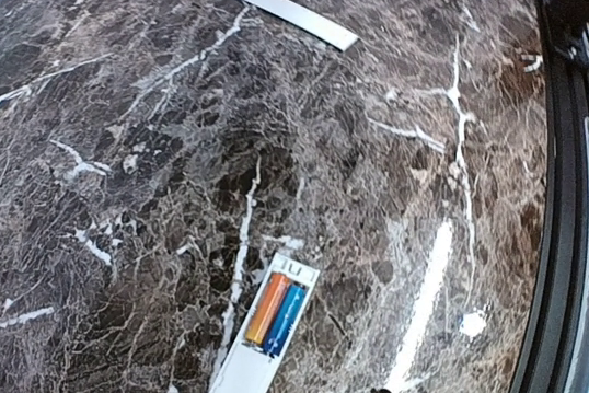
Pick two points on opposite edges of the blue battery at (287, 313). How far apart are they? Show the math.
Physical size ≈ 4.3 cm
Endpoints: (269, 354), (299, 287)
Size in pixels = sqrt((299 - 269)^2 + (354 - 287)^2) = 73 px
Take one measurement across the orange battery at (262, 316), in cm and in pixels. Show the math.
Physical size ≈ 4.3 cm
Endpoints: (251, 341), (283, 275)
Size in pixels = sqrt((283 - 251)^2 + (341 - 275)^2) = 73 px
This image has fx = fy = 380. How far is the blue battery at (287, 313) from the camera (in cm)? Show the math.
Depth = focal length * physical size / size in pixels = 380 * 4.3 / 73 = 22.4 cm
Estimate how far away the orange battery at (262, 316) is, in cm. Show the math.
Depth = focal length * physical size / size in pixels = 380 * 4.3 / 73 = 22.4 cm
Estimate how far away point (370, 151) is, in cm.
27.6
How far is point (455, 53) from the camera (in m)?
0.320
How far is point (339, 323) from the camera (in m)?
0.229
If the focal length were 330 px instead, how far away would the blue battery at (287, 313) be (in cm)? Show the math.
Depth = focal length * physical size / size in pixels = 330 * 4.3 / 73 = 19.4 cm
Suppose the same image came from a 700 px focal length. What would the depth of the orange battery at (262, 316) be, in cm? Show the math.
Depth = focal length * physical size / size in pixels = 700 * 4.3 / 73 = 41.2 cm
